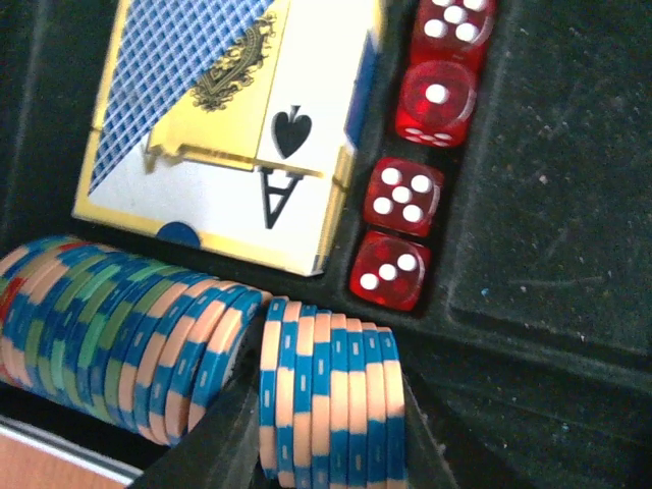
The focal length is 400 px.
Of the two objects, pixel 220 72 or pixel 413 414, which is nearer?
pixel 413 414

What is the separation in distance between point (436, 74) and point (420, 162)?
2.1 cm

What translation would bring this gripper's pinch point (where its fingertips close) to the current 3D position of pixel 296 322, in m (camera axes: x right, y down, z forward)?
(-0.007, -0.019, -0.013)

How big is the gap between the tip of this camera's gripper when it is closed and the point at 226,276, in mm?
38

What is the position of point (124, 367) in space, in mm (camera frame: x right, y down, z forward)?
(-40, 25, 81)

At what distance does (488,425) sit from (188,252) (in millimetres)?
87

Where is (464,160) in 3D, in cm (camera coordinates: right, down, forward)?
(3.3, -2.0, 9.2)

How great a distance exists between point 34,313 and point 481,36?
0.381 ft

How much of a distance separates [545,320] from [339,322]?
0.053 metres

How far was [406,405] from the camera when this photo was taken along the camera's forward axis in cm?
7.2

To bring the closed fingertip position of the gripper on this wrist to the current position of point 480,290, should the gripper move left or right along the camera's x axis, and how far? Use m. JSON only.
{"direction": "right", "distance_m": 0.039}

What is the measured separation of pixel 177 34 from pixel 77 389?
84mm

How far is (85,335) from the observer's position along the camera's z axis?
8.3 cm

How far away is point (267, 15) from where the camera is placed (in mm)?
89

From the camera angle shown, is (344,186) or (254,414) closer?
(254,414)

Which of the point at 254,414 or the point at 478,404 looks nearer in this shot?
the point at 254,414

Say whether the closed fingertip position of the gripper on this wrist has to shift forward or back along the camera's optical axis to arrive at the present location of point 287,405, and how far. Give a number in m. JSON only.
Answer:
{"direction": "back", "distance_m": 0.023}

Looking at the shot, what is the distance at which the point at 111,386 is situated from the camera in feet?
0.268

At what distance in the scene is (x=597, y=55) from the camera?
94mm

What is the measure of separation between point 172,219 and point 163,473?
0.182 feet

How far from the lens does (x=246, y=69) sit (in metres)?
0.090

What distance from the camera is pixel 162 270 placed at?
95 millimetres

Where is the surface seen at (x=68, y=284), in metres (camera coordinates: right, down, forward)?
(-0.057, 0.009, 0.088)

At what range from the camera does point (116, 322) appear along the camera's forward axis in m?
0.083

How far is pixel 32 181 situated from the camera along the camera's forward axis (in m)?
0.096
